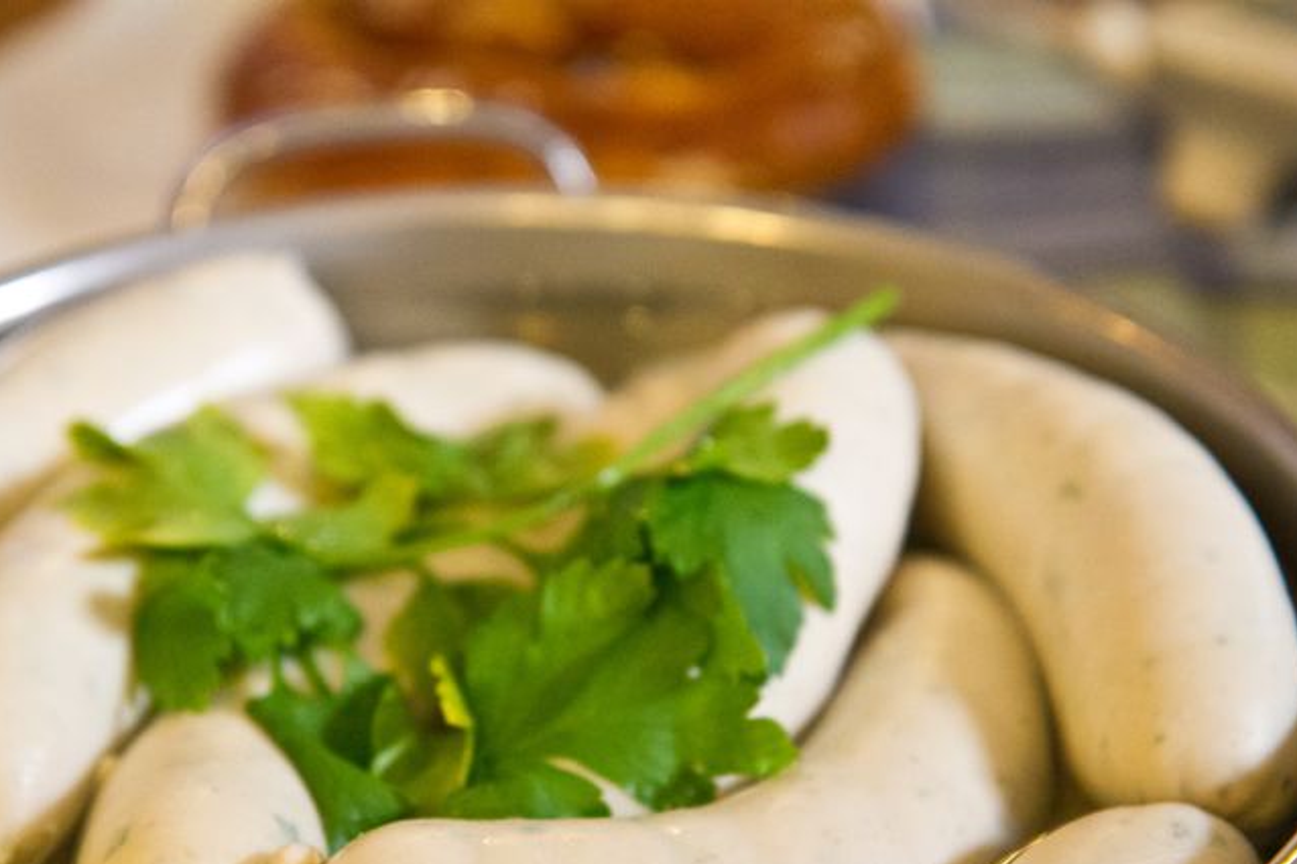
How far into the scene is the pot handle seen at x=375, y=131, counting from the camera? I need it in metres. 0.414 m.
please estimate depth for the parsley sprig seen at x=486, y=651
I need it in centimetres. 32.6 cm.
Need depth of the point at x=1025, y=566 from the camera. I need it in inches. 13.6 in.
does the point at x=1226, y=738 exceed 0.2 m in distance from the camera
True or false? True.
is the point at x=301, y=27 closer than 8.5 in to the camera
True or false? False.
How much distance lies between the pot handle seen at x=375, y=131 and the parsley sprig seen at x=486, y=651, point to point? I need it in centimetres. 11.5 cm.
